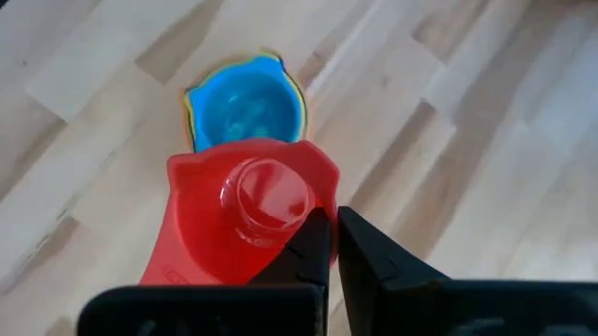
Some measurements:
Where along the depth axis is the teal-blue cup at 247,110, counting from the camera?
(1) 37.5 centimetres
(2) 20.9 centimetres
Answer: 2
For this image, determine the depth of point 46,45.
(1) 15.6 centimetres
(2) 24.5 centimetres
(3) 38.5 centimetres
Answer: 2
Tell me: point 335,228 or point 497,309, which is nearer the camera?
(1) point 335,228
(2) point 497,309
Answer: 2
